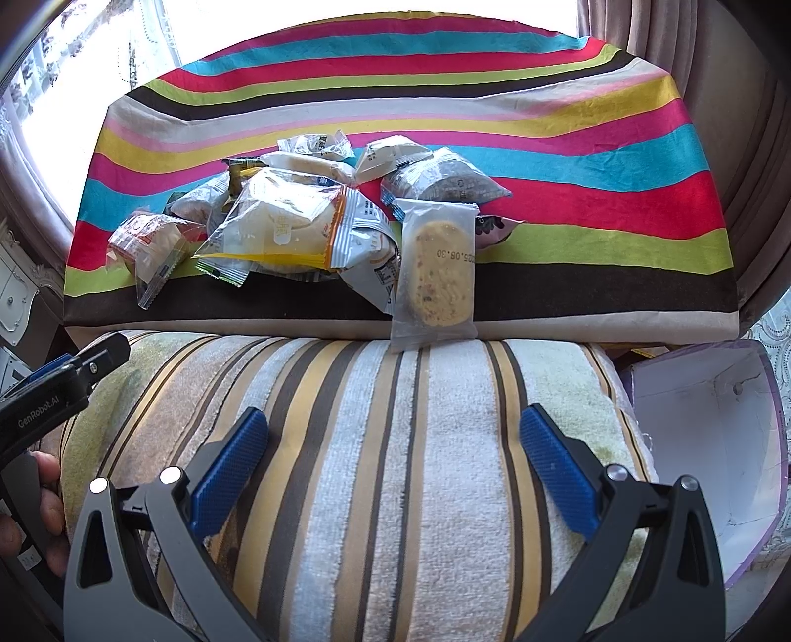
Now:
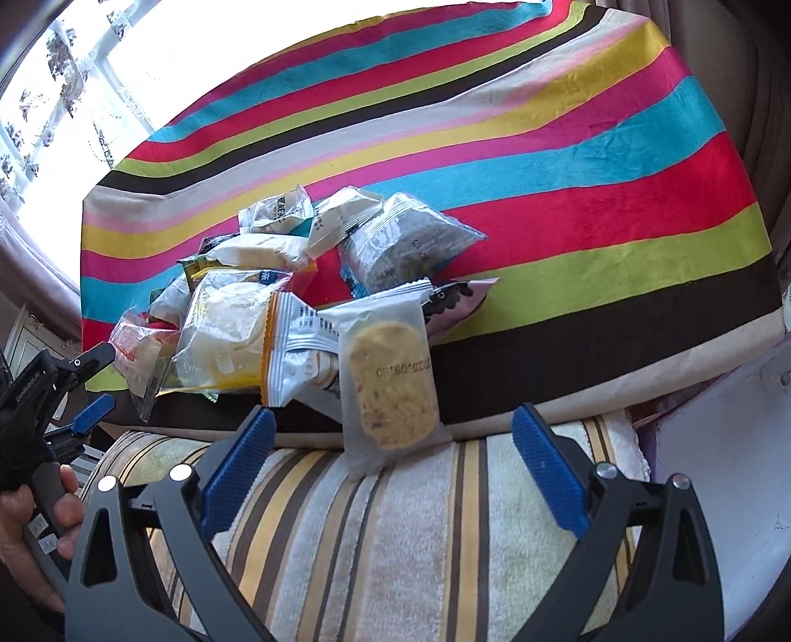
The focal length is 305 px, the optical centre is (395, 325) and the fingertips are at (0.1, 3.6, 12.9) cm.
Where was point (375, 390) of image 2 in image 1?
[431, 268]
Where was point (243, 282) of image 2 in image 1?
[301, 180]
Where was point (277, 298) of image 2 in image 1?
[345, 189]
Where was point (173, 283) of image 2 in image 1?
[205, 183]
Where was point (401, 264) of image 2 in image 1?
[443, 197]
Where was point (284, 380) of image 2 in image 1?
[350, 247]
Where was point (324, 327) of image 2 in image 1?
[385, 219]
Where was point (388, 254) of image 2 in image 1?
[438, 184]
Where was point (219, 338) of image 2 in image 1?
[282, 209]
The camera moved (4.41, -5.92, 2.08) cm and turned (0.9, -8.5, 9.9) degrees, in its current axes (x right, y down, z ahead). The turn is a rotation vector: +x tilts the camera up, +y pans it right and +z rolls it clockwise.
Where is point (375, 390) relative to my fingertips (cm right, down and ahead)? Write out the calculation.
Same point in image 1: (431, 268)
Lens distortion: small
Without the rotation = (431, 268) rotated by (-0.9, 8.5, -9.9) degrees = (467, 262)
Disparity in y = 262 - 390 = -128 px
Pixels from centre = 262 - 325 = -63 px
Depth = (focal length × move down - pixels from centre × move ahead) / disparity = (305 × (-5.92) - (-63) × 2.08) / (-128) = (-1805.6 - (-131.04)) / (-128) = -1674.56 / (-128) = 13.1 cm
Right of the camera = (x - centre x) × depth / focal length = (375 - 395) × 13.1 / 305 = -0.9 cm
Down from the camera = (y - centre y) × depth / focal length = (390 - 325) × 13.1 / 305 = 2.8 cm
Offset = (right, down, depth) - fingertips = (-0.9, 2.8, 13.1) - (0.1, 3.6, 12.9) = (-1.0, -0.8, 0.2) cm
Is that point where the fingertips would close? yes
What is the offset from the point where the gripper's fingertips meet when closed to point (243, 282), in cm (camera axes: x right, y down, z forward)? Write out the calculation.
Same point in image 1: (301, 180)
Lens distortion: large, but it has little effect on this depth
Without the rotation = (301, 180) rotated by (-0.9, 8.5, -9.9) degrees = (327, 205)
Disparity in x = 327 - 243 = 84 px
Pixels from centre = 327 - 395 = -68 px
Depth = (focal length × move right - pixels from centre × move ahead) / disparity = (305 × 4.41 - (-68) × 2.08) / 84 = (1345.05 - (-141.44)) / 84 = 1486.49 / 84 = 17.7 cm
Right of the camera ≈ -9.7 cm
Down from the camera ≈ -2.7 cm
Offset = (right, down, depth) - fingertips = (-9.7, -2.7, 17.7) - (0.1, 3.6, 12.9) = (-9.8, -6.3, 4.8) cm
Is that point where the fingertips would close? no
